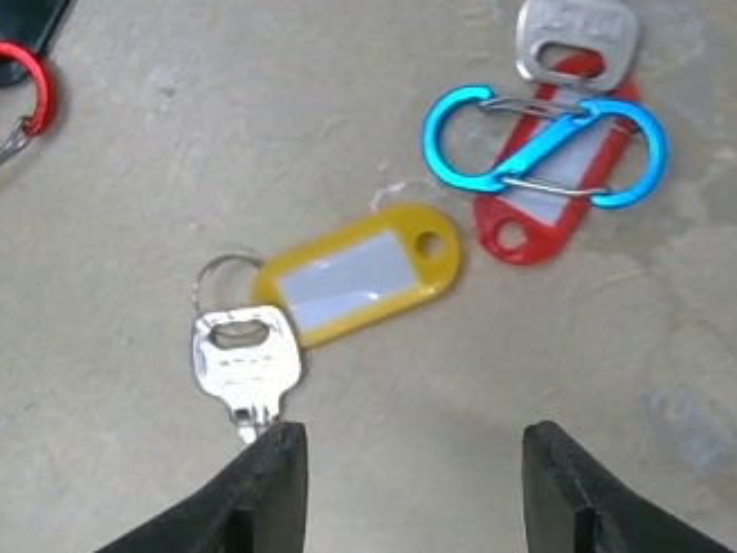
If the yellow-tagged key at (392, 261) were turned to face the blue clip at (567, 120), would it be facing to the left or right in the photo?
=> Right
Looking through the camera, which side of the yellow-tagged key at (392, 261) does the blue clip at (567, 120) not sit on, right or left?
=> Left
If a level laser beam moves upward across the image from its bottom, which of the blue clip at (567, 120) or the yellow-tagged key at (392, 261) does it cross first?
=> The yellow-tagged key
